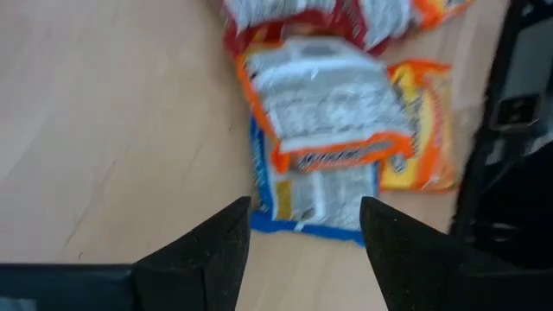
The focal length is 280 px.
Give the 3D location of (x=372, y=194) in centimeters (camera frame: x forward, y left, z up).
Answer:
(23.1, -7.8, -3.0)

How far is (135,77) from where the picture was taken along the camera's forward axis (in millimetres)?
201

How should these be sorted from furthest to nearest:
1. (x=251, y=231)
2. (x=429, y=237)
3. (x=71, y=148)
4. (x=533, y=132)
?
(x=533, y=132) > (x=251, y=231) > (x=71, y=148) > (x=429, y=237)

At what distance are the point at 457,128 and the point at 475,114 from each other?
1.66 inches

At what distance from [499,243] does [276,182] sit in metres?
0.29

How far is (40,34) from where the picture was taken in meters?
0.18

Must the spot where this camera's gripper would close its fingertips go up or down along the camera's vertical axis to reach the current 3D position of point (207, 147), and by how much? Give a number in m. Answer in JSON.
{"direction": "up", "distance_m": 0.028}

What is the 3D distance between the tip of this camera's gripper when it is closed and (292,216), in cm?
11.0

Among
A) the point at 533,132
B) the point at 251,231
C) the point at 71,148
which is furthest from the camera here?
the point at 533,132

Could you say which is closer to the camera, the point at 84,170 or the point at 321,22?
the point at 84,170

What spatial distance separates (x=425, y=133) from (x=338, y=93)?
11.0 centimetres

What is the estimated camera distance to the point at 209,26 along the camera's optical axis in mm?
224

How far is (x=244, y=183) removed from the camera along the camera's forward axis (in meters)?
0.23

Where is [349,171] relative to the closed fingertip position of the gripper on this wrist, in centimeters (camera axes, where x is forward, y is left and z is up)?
(10.8, -4.5, 0.9)

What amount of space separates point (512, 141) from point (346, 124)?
0.25 metres

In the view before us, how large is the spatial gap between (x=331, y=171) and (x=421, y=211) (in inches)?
6.29

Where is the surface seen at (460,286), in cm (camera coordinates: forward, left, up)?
(5.5, -3.6, -2.5)

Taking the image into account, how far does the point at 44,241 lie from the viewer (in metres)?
0.18

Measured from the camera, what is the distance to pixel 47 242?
177 mm

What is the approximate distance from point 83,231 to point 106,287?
0.19 metres

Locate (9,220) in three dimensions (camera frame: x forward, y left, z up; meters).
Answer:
(0.171, 0.166, -0.039)

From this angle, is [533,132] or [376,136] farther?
[533,132]

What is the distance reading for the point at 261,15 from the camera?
0.20m

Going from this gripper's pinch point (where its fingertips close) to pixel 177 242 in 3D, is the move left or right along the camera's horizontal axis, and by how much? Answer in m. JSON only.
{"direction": "left", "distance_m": 0.035}

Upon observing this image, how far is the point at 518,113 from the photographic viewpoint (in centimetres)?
32.2

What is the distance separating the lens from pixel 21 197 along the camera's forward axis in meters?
0.17

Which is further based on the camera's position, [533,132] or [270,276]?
[533,132]
